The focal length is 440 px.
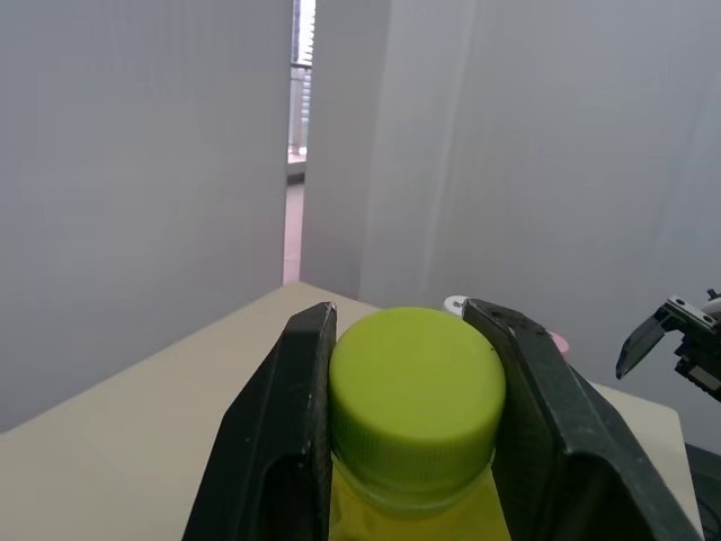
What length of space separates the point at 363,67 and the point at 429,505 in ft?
3.059

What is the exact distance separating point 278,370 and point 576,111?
990 mm

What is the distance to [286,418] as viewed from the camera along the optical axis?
5.8 cm

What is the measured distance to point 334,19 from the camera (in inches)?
34.87

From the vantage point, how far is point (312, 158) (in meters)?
1.014

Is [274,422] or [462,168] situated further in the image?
[462,168]

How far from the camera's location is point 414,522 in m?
0.076

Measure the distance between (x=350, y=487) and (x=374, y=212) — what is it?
36.06 inches

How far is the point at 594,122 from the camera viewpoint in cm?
87.8

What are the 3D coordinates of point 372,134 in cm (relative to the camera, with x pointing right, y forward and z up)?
(2.1, 92.0, 28.6)

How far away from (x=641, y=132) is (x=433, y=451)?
1.003 metres

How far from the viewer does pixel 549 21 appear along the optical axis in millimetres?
862

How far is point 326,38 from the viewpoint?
0.907m

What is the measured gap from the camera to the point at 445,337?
3.17 inches

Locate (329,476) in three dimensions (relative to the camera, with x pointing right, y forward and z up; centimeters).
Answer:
(-0.5, 7.1, -3.3)

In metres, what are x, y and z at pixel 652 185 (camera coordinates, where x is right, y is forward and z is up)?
(0.579, 0.872, 0.173)

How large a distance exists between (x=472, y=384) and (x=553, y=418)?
0.016 meters

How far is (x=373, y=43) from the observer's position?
0.865 meters

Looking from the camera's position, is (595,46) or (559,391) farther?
(595,46)

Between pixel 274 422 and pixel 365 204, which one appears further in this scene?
pixel 365 204

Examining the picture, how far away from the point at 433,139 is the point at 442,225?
8.14 inches
